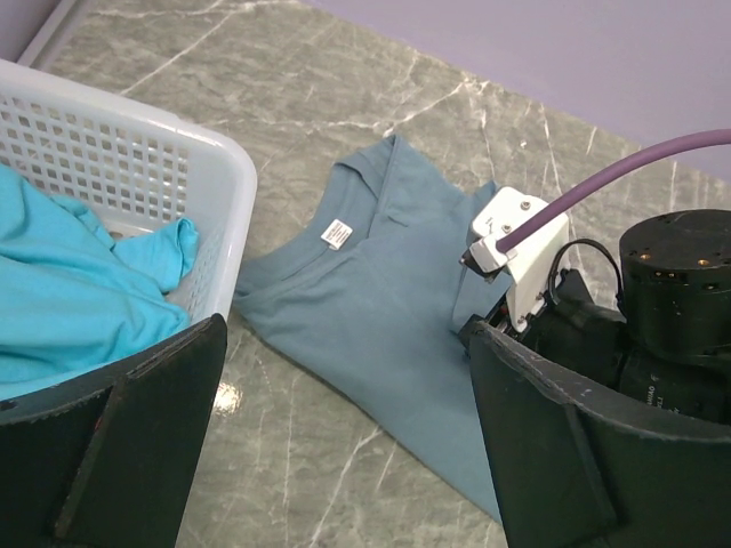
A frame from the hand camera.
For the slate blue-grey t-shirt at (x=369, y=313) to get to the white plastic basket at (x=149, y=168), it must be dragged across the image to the left.
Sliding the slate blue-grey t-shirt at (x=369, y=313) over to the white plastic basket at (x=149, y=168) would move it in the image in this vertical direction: up.
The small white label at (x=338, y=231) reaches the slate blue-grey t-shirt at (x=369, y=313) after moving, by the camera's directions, 2.9 cm to the right, 7.7 cm down and 2.1 cm back.
